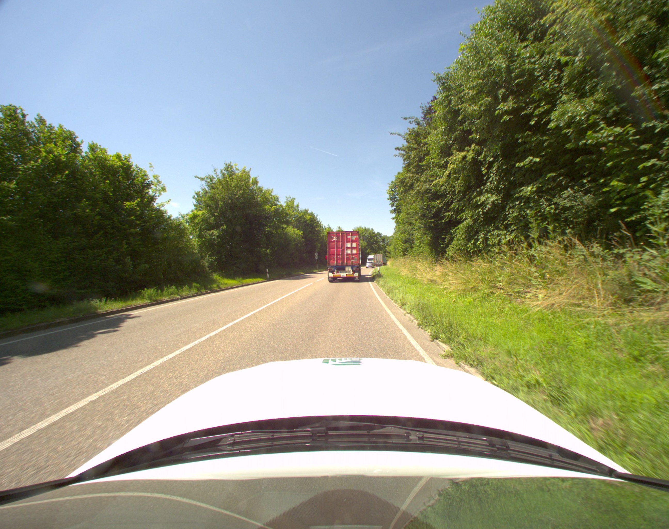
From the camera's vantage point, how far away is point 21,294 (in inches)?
316

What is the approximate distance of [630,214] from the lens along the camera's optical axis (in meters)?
4.08

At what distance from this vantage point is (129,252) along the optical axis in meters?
12.8

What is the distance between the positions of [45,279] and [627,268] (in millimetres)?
15701

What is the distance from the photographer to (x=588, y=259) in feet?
15.8

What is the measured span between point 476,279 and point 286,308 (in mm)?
6813

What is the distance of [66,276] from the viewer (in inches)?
374

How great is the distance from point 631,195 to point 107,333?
424 inches

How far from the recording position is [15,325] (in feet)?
19.2

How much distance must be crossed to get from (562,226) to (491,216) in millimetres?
3225

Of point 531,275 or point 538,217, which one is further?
point 538,217

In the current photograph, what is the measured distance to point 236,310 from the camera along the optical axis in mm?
7688

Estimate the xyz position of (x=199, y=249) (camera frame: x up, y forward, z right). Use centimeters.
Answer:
(114, 2169, -1211)

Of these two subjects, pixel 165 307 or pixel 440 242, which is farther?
pixel 440 242

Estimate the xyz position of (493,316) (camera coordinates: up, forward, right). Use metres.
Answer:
(-1.29, 6.18, 3.81)

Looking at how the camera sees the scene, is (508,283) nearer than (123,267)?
Yes

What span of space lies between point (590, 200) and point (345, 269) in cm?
1403

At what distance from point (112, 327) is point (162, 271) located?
38.7 ft

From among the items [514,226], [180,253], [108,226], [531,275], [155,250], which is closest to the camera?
[531,275]

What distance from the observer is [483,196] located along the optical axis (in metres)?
8.47

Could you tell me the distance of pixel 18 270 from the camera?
8156 mm

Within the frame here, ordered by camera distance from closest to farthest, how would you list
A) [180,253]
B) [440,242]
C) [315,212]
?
[440,242] < [180,253] < [315,212]

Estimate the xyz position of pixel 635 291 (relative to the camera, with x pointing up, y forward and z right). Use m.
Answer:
(-0.46, 4.10, 4.85)
